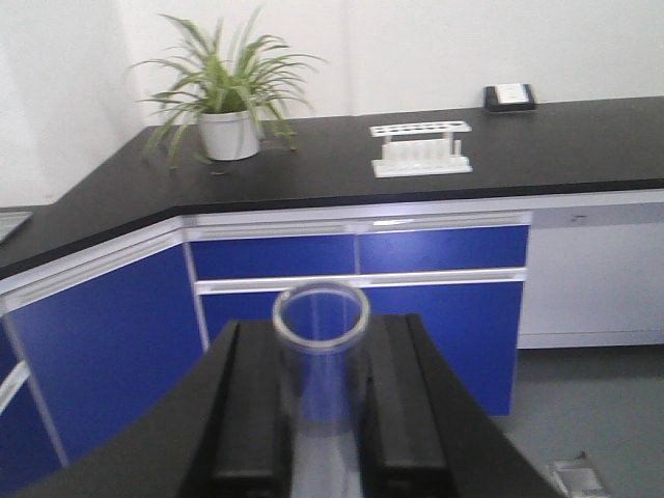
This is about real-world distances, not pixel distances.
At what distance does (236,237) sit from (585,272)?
1115mm

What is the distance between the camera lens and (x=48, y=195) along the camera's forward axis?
1140 millimetres

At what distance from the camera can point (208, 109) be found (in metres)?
1.313

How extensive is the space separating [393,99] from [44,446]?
4.518ft

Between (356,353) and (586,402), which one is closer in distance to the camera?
(356,353)

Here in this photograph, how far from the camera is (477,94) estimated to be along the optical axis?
5.662 ft

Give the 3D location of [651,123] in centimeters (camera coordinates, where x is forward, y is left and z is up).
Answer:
(141.9, -91.2, 28.3)

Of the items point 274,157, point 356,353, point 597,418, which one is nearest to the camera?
point 356,353

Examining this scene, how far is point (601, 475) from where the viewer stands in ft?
4.300

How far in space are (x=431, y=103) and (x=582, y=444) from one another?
3.666 ft

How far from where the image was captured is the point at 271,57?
167.1 cm

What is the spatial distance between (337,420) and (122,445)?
3.8 centimetres

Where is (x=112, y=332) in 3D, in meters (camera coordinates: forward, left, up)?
(1.106, 0.445, -0.228)

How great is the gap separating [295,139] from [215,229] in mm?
471

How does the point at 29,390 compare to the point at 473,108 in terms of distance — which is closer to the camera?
the point at 29,390

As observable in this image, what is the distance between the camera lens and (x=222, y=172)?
1.281 meters

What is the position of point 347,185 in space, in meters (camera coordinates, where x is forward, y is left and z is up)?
(1.152, -0.062, 0.093)

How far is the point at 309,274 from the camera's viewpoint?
121.3cm

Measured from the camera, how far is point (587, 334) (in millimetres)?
1707

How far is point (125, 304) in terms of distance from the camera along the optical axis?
1107 millimetres

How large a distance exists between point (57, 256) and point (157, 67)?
3.032 feet

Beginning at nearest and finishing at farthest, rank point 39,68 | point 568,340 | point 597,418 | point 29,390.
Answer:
point 29,390 < point 39,68 < point 597,418 < point 568,340

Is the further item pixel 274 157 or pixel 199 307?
pixel 274 157
